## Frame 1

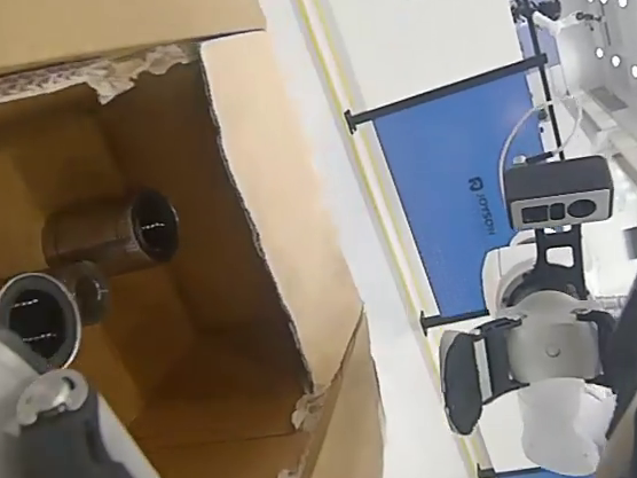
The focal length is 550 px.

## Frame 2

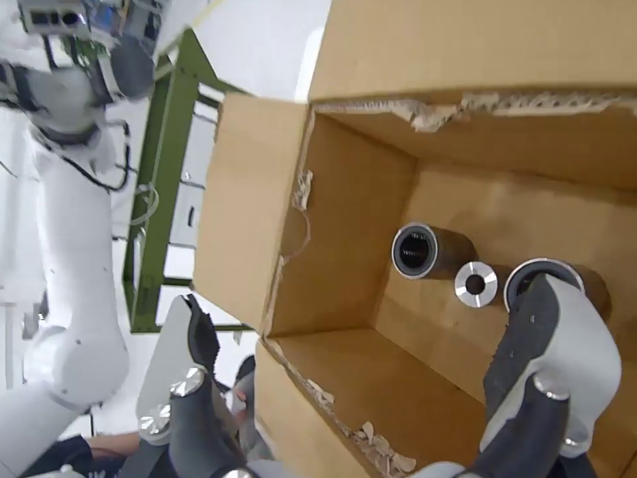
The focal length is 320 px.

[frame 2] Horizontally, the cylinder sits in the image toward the right.
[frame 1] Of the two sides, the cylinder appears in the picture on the left.
